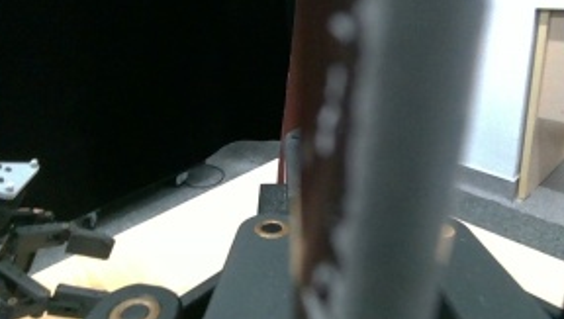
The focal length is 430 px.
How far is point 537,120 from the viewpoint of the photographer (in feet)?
4.559

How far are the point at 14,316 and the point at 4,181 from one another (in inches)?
3.81

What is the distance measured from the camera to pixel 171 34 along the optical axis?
1474mm

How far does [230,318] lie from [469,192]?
172.2cm

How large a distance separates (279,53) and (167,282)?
135.1cm

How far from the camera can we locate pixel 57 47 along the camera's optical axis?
122.7 cm

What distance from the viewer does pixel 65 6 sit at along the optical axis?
120.1 cm

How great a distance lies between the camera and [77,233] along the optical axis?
412 millimetres

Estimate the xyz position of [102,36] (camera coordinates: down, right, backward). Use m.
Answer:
(-0.384, -0.556, -1.307)

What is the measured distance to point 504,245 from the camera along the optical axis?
449 millimetres

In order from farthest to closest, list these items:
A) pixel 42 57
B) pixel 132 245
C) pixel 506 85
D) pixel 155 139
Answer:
pixel 155 139
pixel 506 85
pixel 42 57
pixel 132 245

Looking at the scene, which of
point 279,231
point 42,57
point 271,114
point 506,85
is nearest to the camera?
point 279,231

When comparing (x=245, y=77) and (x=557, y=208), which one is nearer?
(x=557, y=208)

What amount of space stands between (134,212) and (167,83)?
0.532 m

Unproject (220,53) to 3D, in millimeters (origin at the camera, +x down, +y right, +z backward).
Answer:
(-413, -240, -1643)

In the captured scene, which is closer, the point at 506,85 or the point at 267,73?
the point at 506,85

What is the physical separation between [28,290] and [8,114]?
1.073 meters

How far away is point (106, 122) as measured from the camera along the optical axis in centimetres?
142.0

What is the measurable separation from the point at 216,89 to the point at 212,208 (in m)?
1.187

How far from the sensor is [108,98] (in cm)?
139.4

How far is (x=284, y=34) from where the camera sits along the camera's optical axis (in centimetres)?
165.0

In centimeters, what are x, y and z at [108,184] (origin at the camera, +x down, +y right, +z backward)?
(8.8, -60.6, -150.8)
